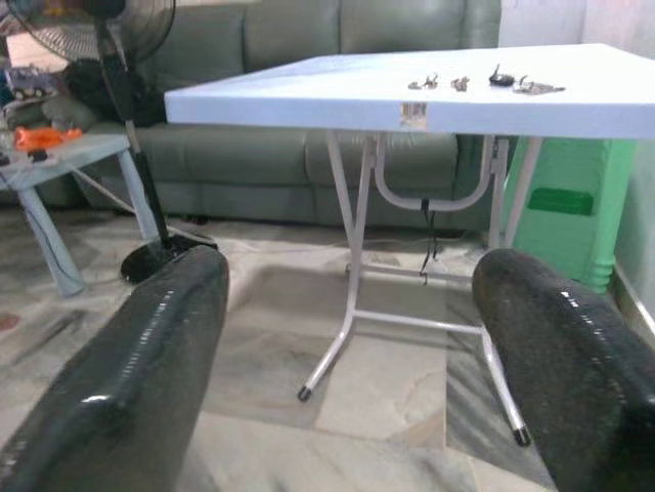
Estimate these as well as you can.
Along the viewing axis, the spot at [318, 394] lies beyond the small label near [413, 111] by 484 millimetres.
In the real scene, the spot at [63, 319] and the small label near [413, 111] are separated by 1332 millimetres, point to point.
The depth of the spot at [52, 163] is 1327 millimetres.
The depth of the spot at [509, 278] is 89 millimetres.
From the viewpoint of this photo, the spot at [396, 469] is 847 millimetres away.
